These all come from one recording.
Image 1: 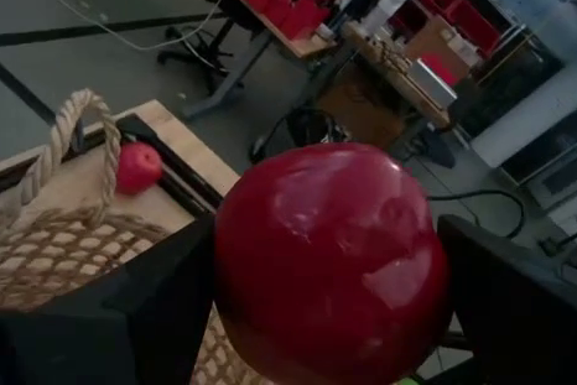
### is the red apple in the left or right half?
left

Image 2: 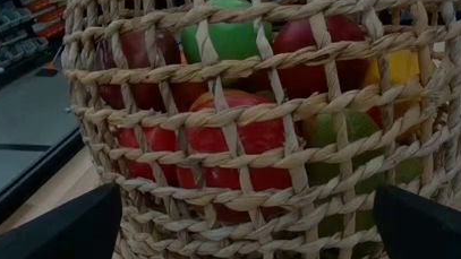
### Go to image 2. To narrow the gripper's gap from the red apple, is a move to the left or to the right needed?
right

